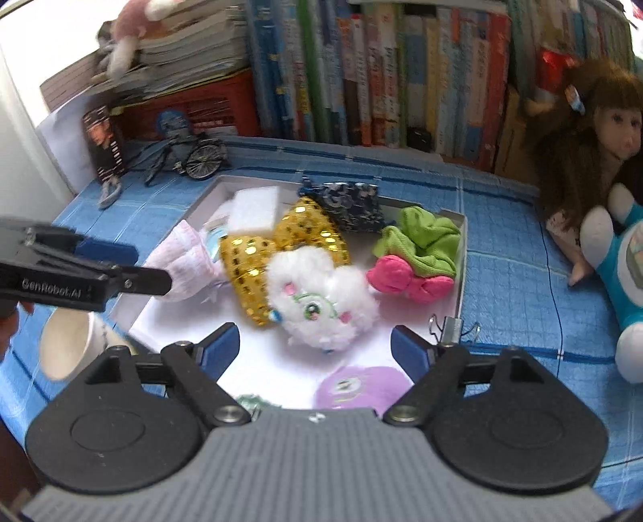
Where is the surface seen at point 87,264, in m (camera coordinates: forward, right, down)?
(0.127, -0.125, 0.005)

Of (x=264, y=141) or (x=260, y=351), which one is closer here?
(x=260, y=351)

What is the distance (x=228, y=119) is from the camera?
1.440 feet

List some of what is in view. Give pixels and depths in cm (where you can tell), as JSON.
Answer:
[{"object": "white fluffy plush", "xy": [321, 305], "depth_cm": 21.9}, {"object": "paper cup", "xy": [68, 349], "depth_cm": 18.7}, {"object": "purple heart plush", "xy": [357, 388]}, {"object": "green scrunchie", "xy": [422, 241], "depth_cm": 23.9}, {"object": "binder clip", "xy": [452, 325], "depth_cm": 19.9}, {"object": "pink bow", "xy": [406, 281], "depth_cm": 22.0}]

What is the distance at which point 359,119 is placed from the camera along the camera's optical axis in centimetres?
42.7

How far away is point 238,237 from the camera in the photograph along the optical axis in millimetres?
258

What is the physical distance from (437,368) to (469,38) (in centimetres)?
40.0

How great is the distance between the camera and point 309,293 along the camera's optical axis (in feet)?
0.73

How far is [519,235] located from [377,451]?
1.094 feet

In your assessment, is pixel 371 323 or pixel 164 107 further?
pixel 164 107

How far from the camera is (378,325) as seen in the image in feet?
0.80

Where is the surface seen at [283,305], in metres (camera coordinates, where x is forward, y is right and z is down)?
(0.219, -0.025, 0.037)

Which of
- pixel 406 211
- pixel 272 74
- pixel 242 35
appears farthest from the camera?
pixel 272 74

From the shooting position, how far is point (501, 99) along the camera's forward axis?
0.29m

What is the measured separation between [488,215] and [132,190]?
566 millimetres

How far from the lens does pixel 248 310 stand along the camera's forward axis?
0.25 meters

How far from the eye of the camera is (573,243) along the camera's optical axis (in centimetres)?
24.1

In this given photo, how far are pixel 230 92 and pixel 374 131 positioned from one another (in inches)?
9.14
